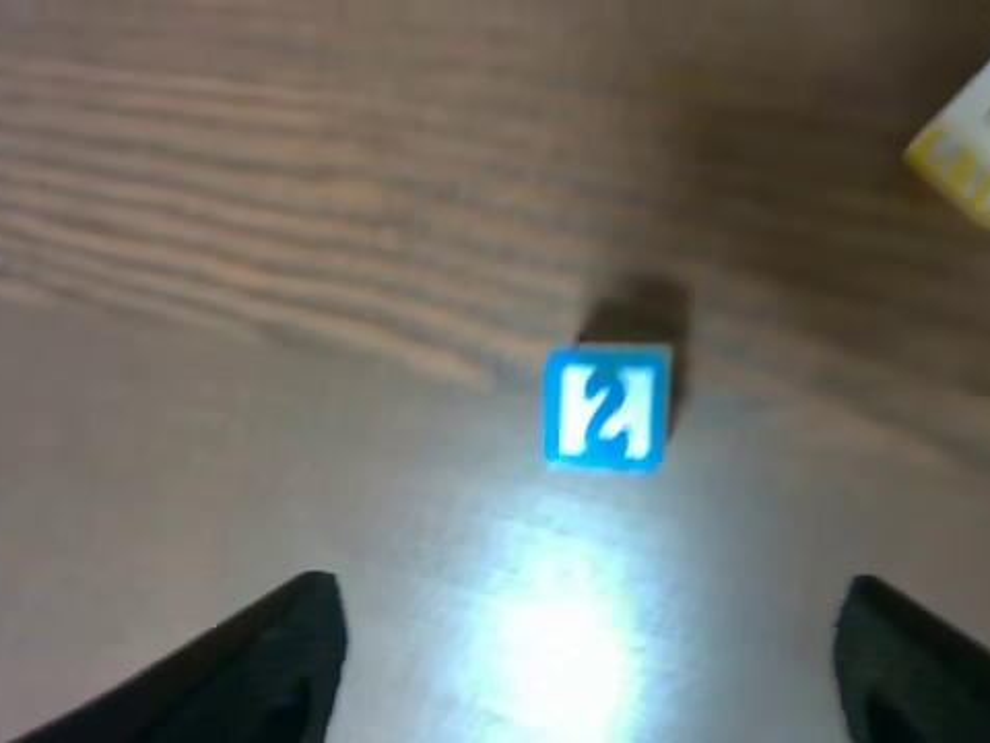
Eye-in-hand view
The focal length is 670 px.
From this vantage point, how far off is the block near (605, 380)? 164 millimetres.
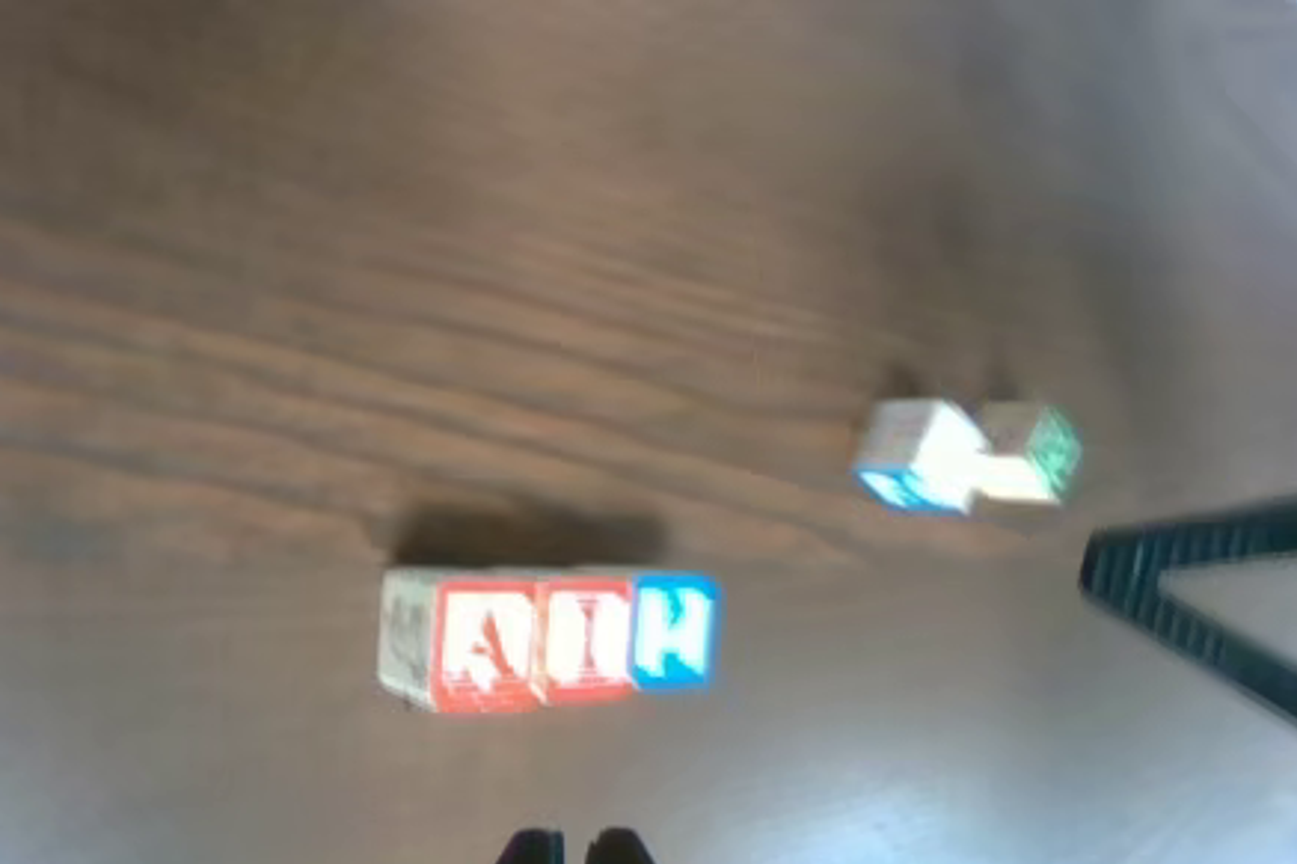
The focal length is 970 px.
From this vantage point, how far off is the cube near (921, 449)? 340 millimetres.
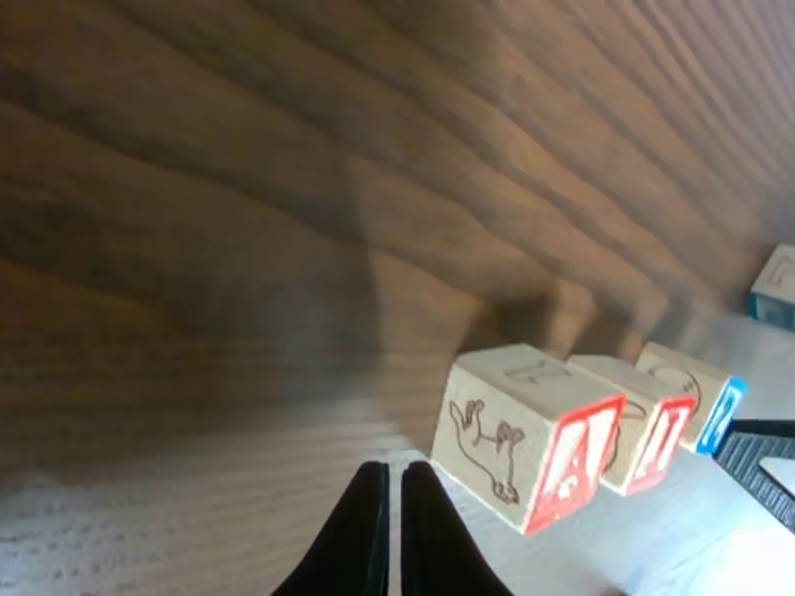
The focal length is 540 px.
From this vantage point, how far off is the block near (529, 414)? 111 millimetres.
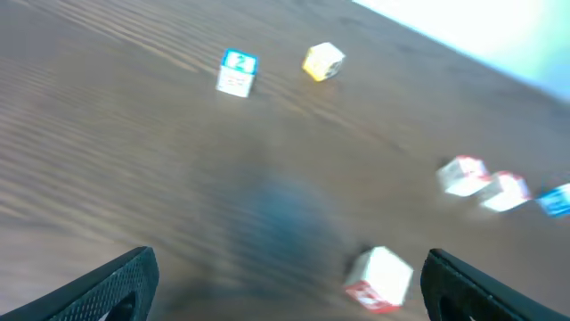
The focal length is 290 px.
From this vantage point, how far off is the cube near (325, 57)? 334 millimetres.
